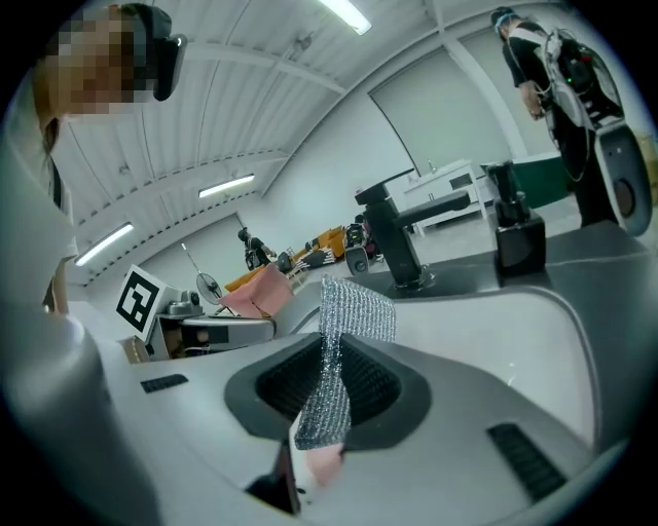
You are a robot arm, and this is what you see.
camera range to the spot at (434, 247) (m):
1.7
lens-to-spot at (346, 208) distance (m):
3.2
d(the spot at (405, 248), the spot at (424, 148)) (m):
2.8
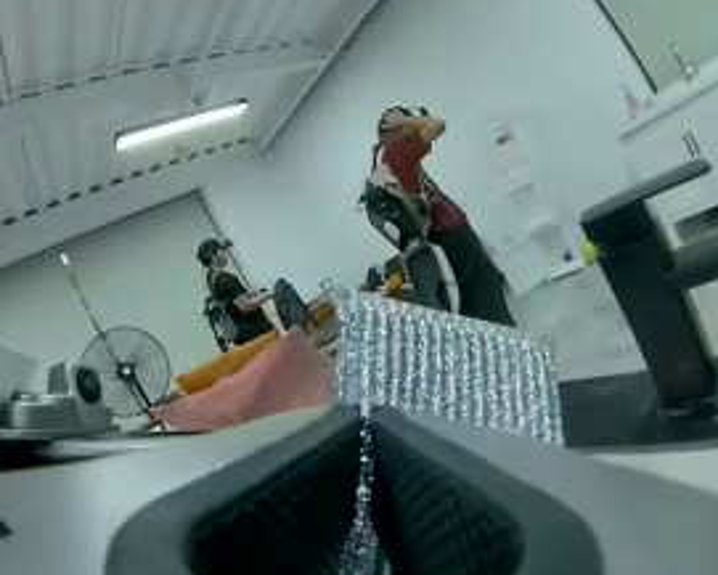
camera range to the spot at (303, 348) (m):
1.4
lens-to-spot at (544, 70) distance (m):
2.4
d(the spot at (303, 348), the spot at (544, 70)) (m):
2.5
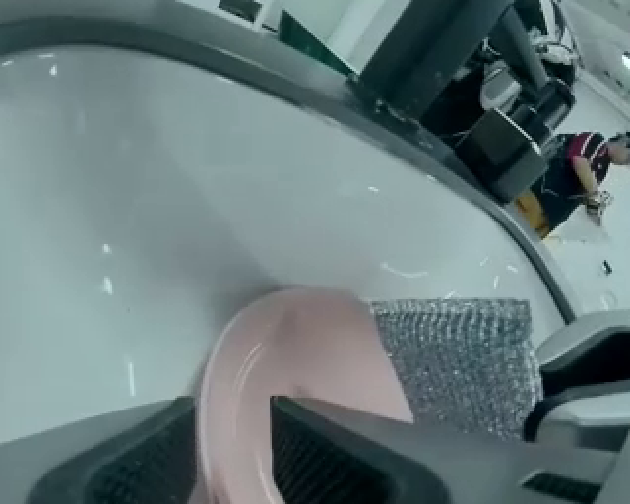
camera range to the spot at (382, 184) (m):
0.2
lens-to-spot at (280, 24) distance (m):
1.9
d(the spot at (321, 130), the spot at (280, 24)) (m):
2.4
